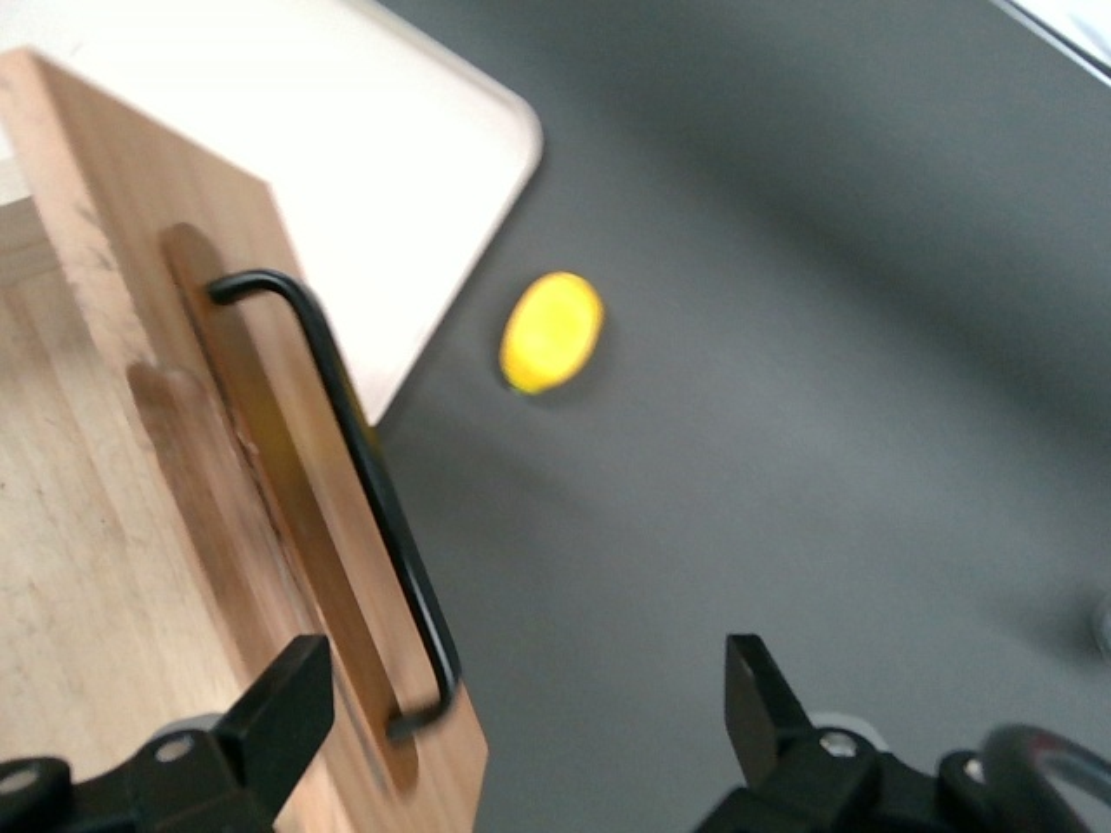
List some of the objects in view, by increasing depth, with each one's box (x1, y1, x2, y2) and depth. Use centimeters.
wooden drawer: [0, 52, 486, 831], 18.1 cm
yellow oval object: [500, 272, 604, 394], 43.6 cm
white board: [0, 0, 542, 423], 46.1 cm

